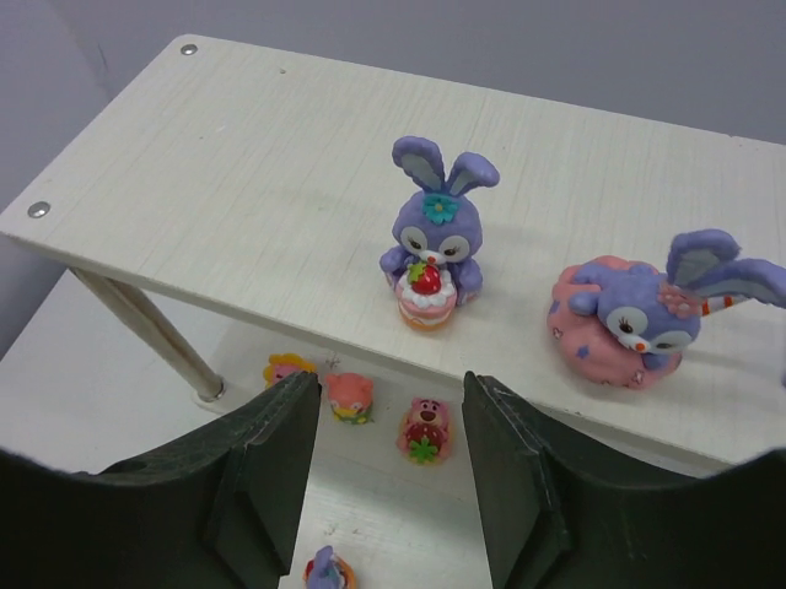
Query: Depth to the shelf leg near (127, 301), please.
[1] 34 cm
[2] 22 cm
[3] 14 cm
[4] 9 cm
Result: 1
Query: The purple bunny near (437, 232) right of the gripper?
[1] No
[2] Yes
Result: 2
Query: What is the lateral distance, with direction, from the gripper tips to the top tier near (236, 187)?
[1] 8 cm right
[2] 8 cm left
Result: 2
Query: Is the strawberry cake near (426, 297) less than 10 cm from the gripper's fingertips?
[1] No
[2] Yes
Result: 2
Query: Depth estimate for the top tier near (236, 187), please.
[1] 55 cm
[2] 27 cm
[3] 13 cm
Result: 2
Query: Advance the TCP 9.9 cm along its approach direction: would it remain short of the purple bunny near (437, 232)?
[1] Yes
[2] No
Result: 2
